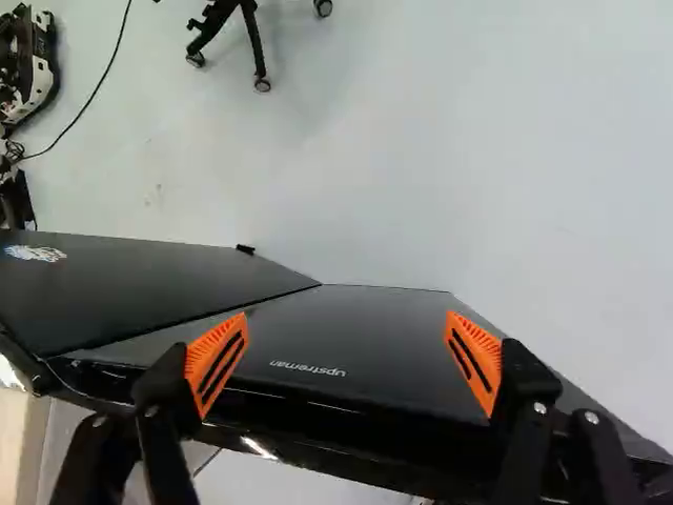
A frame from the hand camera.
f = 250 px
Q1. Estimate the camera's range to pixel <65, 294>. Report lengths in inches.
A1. 12.3

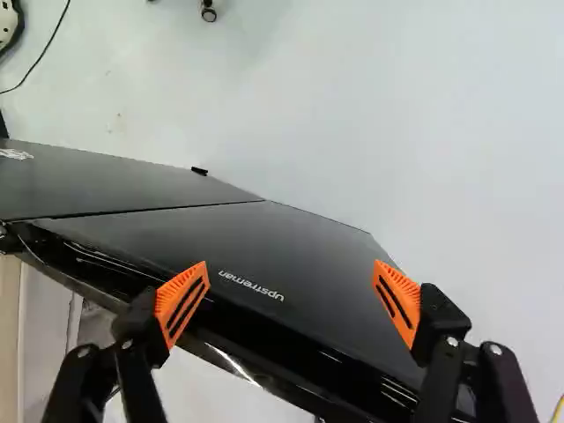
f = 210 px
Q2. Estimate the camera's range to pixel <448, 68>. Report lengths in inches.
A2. 30.3

